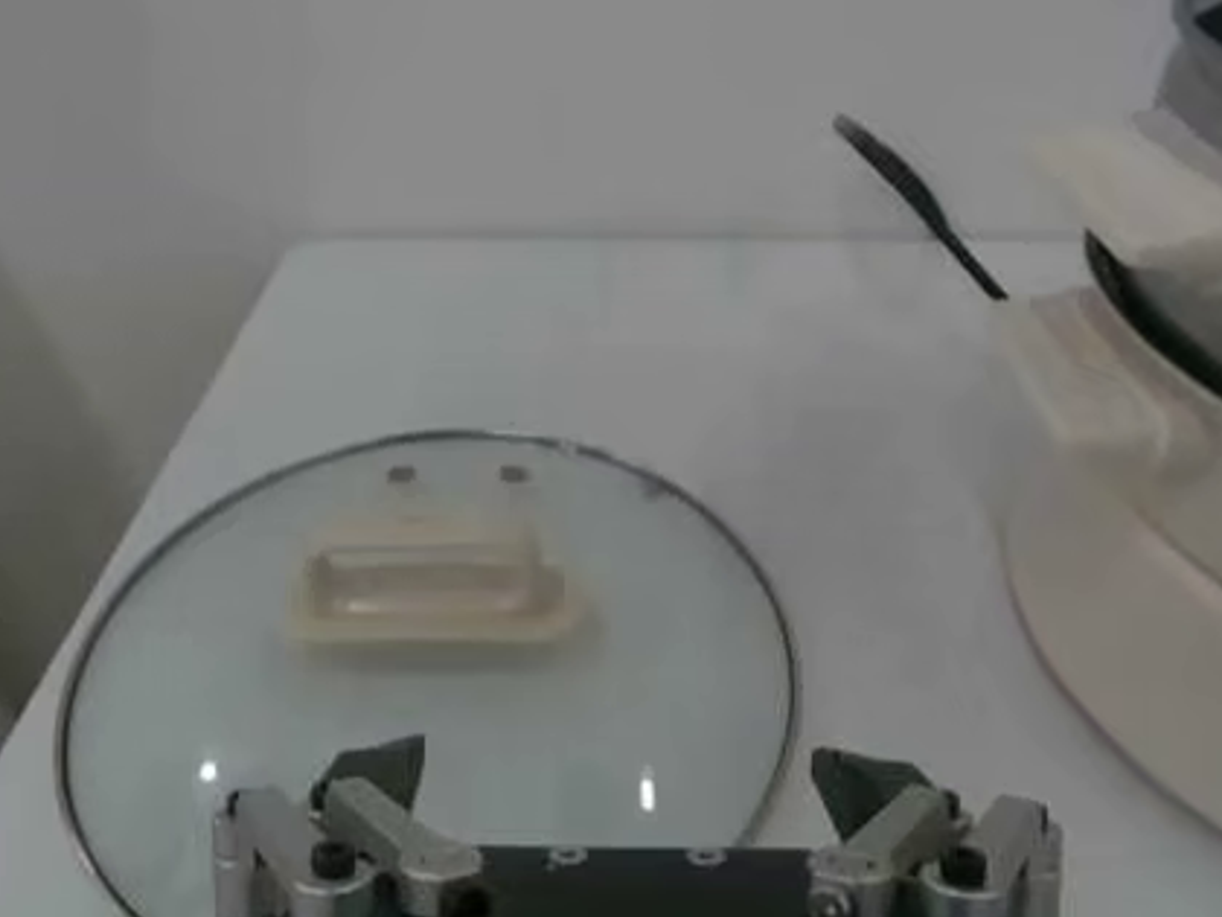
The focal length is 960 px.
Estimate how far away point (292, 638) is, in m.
0.346
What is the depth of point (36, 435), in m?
0.760
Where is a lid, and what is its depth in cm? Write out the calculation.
Pixel: (484, 592)
Edge pixels: (58, 766), (769, 588)
Size in pixels = √((769 − 58)² + (766 − 588)²) = 733 px
Physical size ≈ 27.9 cm
Depth = focal length × physical size / size in pixels = 960 × 27.9 / 733 = 36.5 cm
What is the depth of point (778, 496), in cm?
45.0
